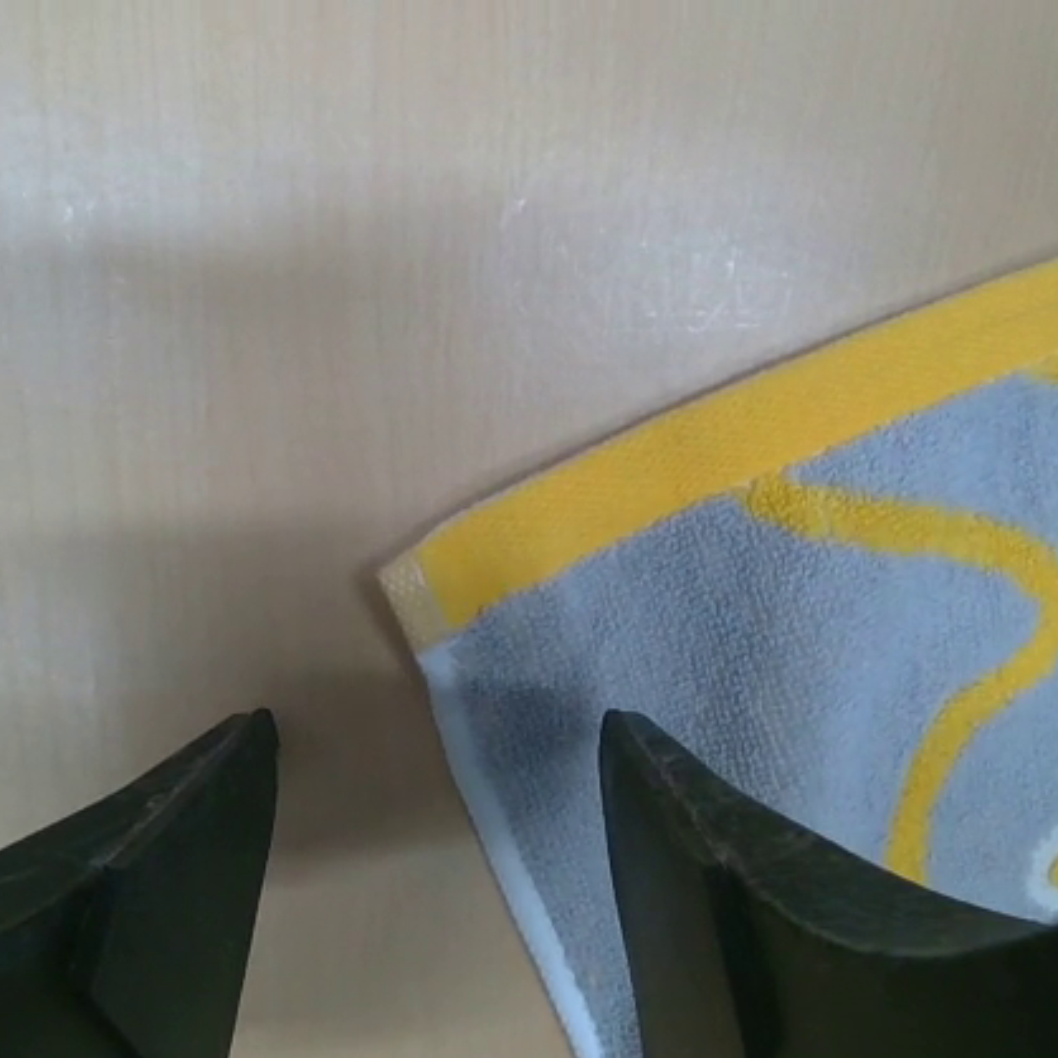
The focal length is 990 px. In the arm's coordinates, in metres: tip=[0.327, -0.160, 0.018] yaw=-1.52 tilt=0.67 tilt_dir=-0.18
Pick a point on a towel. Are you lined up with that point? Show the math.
Towel: pixel (937, 575)
Spot straight below the gripper: (433, 721)
Offset right in the picture ≈ 0.081 m
Offset up in the picture ≈ 0.020 m
Picture right, in the arm's axes = (cos(yaw), sin(yaw)) = (cos(-1.52), sin(-1.52)) = (0.051, -0.999)
Picture up, in the arm's axes = (-sin(yaw), cos(yaw)) = (0.999, 0.051)
Move = offset right · picture right + offset up · picture up = 0.081 · (0.051, -0.999) + 0.020 · (0.999, 0.051) = (0.024, -0.080) m
Target = tip + move = (0.327, -0.160) + (0.024, -0.080) = (0.351, -0.240) m
Length of the move = √(0.024² + (-0.080)²) = 0.084 m
Lined up (within 0.02 m)? 0.084 ≥ 0.02, so no
